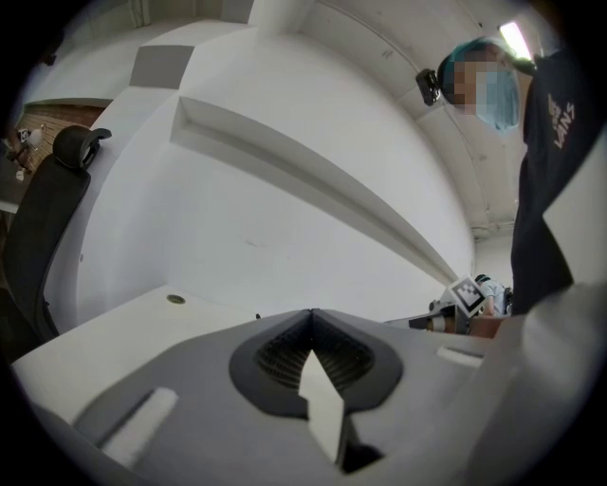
Please report the distance between the lens and the spot at (244, 114). A rough figure will do.
Looks like 438 millimetres.

How far does the spot at (303, 152) sit from the spot at (244, 114)? A rough figure will do.
Looks like 299 millimetres.

What's the range from the camera to the spot at (190, 299)? A rough figure will do.
Maybe 429 millimetres.

Is the spot at (238, 217) out past 800 millimetres from the camera?
No

I want to know how far the spot at (303, 152) is from the camera. A rough figure will do.
About 567 millimetres.

Roughly how much farther back than the spot at (278, 201) is the spot at (435, 225)? A rough figure will do.
by 341 millimetres

